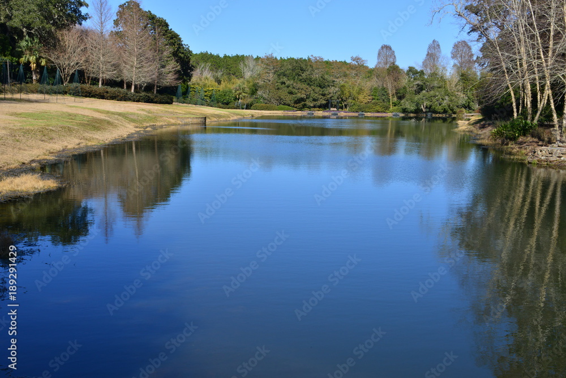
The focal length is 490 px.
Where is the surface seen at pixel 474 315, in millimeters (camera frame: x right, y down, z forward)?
(2833, 1866, 7211)

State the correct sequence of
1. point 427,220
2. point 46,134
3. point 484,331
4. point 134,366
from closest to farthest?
point 134,366, point 484,331, point 427,220, point 46,134

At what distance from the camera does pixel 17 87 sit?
42.0 meters

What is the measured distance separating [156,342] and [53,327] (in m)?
1.47

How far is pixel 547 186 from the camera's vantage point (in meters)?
17.7

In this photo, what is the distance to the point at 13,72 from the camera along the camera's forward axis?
50.5 m

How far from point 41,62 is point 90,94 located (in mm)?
7238

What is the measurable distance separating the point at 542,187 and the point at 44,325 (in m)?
16.7

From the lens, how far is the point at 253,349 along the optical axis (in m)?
6.11

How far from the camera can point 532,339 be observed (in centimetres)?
650

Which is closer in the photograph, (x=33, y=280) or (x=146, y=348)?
(x=146, y=348)

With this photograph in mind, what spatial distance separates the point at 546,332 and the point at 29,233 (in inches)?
384

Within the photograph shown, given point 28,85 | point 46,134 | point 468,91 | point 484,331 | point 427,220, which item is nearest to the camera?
point 484,331

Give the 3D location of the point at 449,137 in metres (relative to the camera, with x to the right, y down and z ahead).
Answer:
(13.91, -4.30, 40.69)

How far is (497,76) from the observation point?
33.7 meters

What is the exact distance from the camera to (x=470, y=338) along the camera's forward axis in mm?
6535

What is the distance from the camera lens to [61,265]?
8.76m

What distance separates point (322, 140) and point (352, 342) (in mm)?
29669

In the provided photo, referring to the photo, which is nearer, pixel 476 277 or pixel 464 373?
pixel 464 373

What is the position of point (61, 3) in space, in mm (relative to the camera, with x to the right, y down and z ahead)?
(-25183, -21152, 55562)

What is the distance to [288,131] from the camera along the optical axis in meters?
43.6

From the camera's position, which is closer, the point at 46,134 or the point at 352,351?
the point at 352,351

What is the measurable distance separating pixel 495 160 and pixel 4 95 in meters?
34.1
